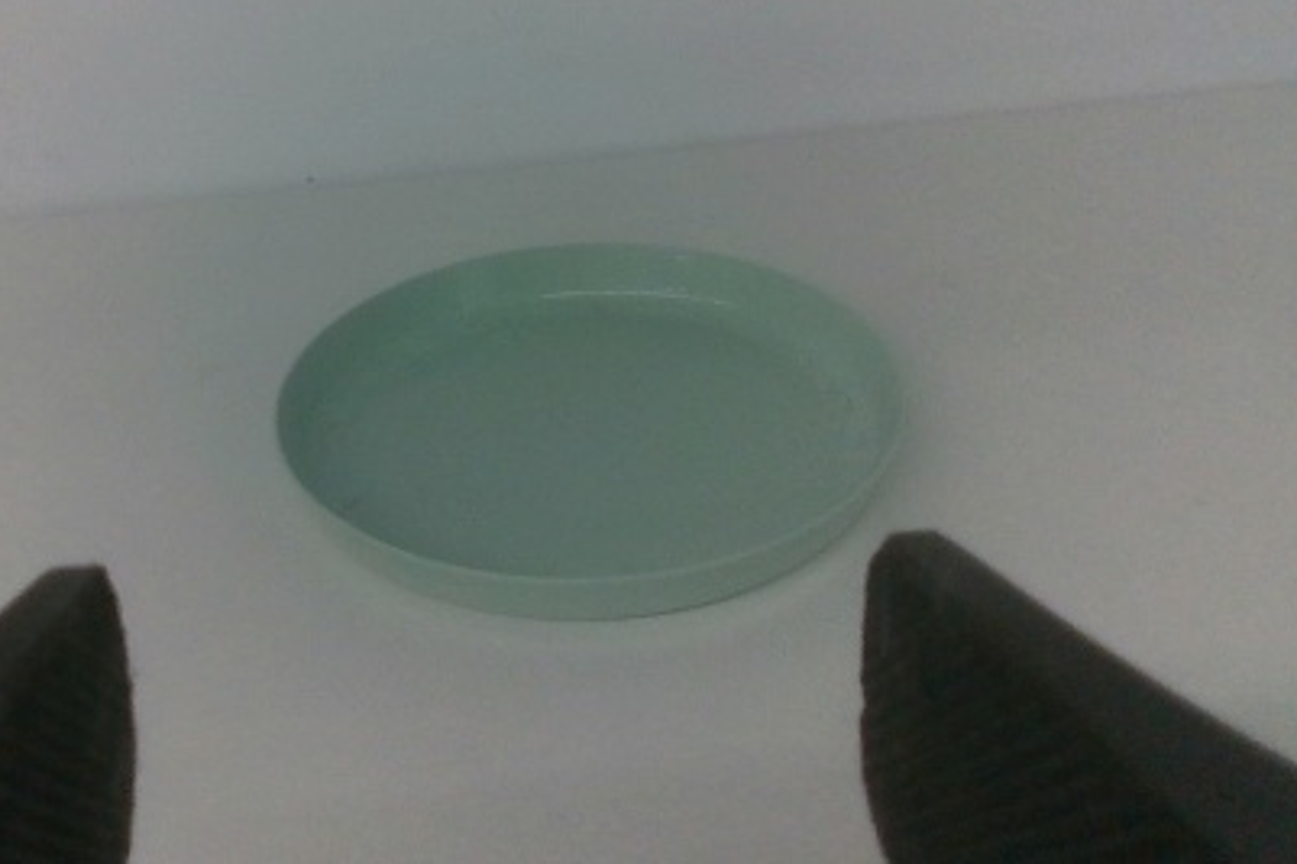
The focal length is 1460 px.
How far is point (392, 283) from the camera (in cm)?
57.2
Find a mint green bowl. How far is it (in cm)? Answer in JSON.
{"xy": [590, 422], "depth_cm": 46.4}
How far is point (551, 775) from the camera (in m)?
0.335
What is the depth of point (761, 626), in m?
0.374
